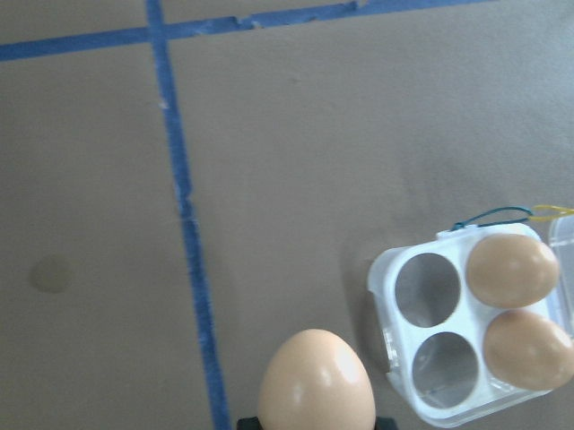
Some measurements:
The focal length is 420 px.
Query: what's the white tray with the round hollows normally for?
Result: It's for holding eggs so they don't roll around or break.
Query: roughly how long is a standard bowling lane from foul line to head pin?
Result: about 18 m (60 ft)
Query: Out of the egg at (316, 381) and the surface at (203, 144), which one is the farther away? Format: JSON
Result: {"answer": "surface at (203, 144)"}
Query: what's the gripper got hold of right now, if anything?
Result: an egg
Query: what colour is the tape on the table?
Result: blue
